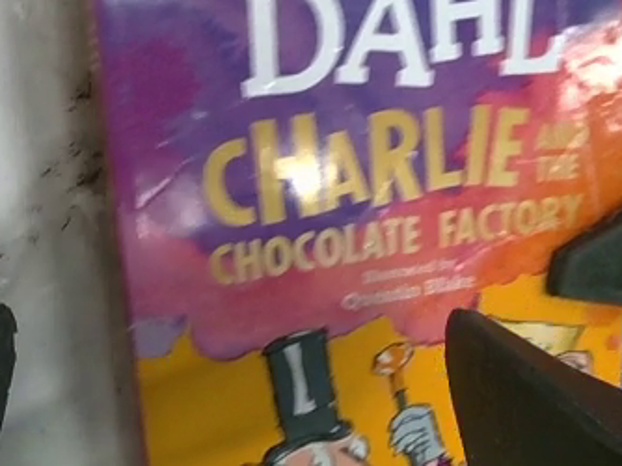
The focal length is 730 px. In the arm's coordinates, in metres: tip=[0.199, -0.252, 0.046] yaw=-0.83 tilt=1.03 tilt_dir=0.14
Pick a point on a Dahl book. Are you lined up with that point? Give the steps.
Dahl book: pixel (386, 8)
Going straight down, the gripper lands at: (194, 317)
Offset right in the picture ≈ 0.028 m
Offset up in the picture ≈ 0.065 m
Picture right, in the arm's axes = (cos(yaw), sin(yaw)) = (cos(-0.83), sin(-0.83)) = (0.675, -0.738)
Picture up, in the arm's axes = (-sin(yaw), cos(yaw)) = (0.738, 0.675)
Move = offset right × picture right + offset up × picture up = 0.028 × (0.675, -0.738) + 0.065 × (0.738, 0.675) = (0.067, 0.023) m
Target = tip + move = (0.199, -0.252) + (0.067, 0.023) = (0.266, -0.229) m
Length of the move = √(0.067² + 0.023²) = 0.071 m
Lined up (within 0.02 m)? 0.071 ≥ 0.02, so no
